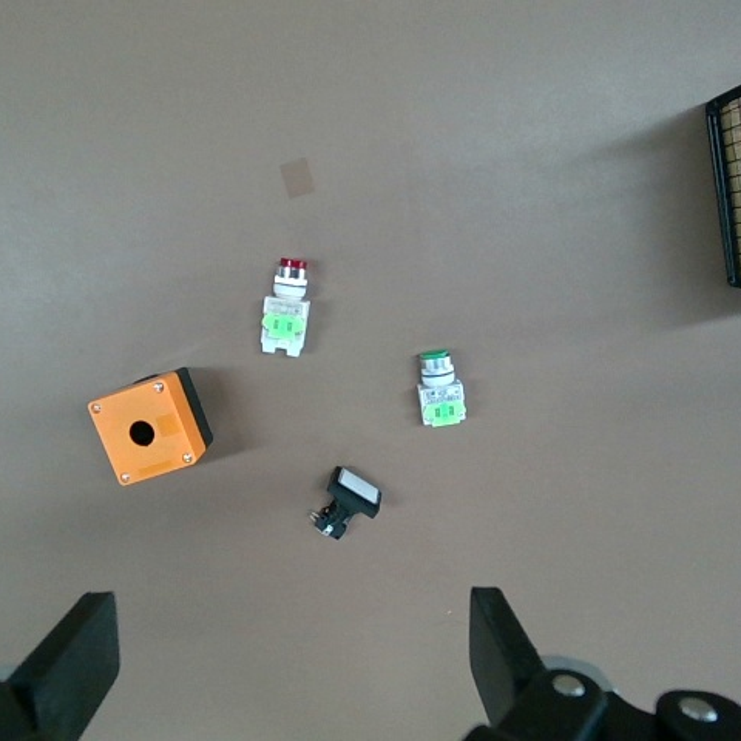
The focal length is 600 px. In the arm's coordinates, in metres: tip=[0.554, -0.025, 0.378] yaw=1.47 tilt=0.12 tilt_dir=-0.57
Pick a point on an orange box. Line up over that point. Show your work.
Orange box: pixel (153, 428)
Where the gripper would land: (347, 362)
Gap right in the picture: about -0.158 m
Gap up in the picture: about -0.041 m
Picture right, in the arm's axes = (cos(yaw), sin(yaw)) = (cos(1.47), sin(1.47)) = (0.101, 0.995)
Picture up, in the arm's axes = (-sin(yaw), cos(yaw)) = (-0.995, 0.101)
Move = gap right * picture right + gap up * picture up = -0.158 * (0.101, 0.995) + (-0.041) * (-0.995, 0.101) = (0.025, -0.161) m
New position = tip + move = (0.554, -0.025) + (0.025, -0.161) = (0.579, -0.186) m
Distance to move = sqrt(0.025^2 + (-0.161)^2) = 0.163 m
Lined up before the move (within 0.02 m)? 0.163 >= 0.02, so no
